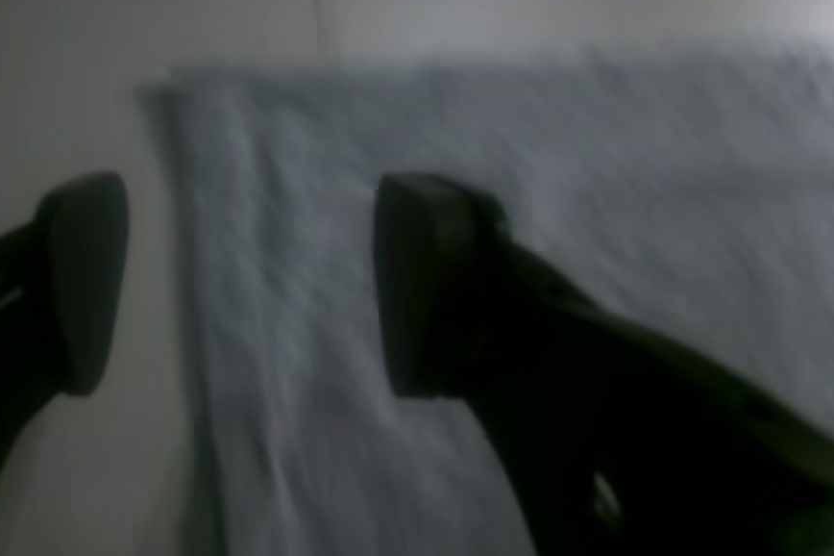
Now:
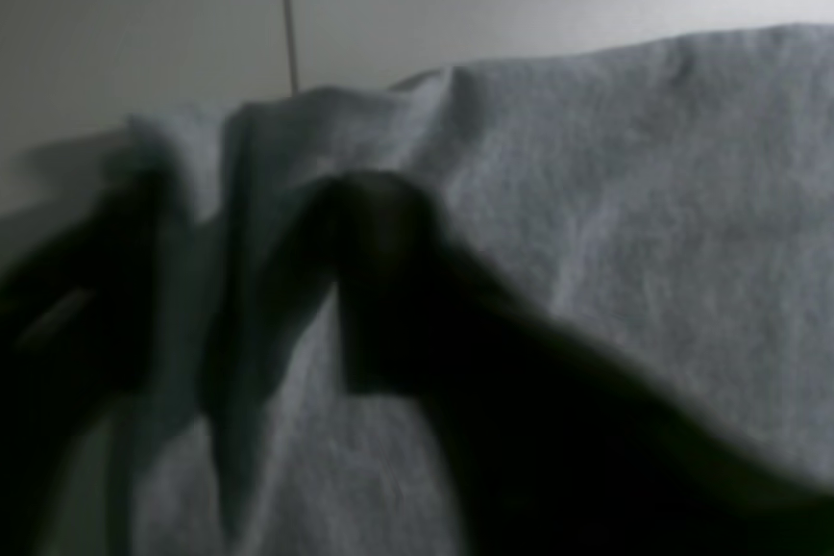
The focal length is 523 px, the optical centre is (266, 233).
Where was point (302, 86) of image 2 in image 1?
[331, 67]
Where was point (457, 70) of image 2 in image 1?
[427, 67]
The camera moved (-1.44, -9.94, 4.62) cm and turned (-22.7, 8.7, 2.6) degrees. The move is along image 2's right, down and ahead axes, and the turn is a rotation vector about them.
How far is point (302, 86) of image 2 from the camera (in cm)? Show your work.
Same point in image 1: (331, 67)
Lens distortion: small
Corrected for the turn = (331, 67) rotated by (22.7, -8.7, -2.6) degrees = (241, -210)
Disparity in y = -210 - 86 = -296 px
Pixels from centre = -210 - 233 = -443 px
Depth = (focal length · move down - pixels from centre · move ahead) / disparity = (523 · (-9.94) - (-443) · 4.62) / (-296) = (-5198.62 - (-2046.66)) / (-296) = -3151.96 / (-296) = 10.6 cm
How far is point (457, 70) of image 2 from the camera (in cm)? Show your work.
Same point in image 1: (427, 67)
Lens distortion: small
Corrected for the turn = (427, 67) rotated by (22.7, -8.7, -2.6) degrees = (356, -205)
Disparity in y = -205 - 70 = -275 px
Pixels from centre = -205 - 233 = -438 px
Depth = (focal length · move down - pixels from centre · move ahead) / disparity = (523 · (-9.94) - (-438) · 4.62) / (-275) = (-5198.62 - (-2023.56)) / (-275) = -3175.06 / (-275) = 11.5 cm
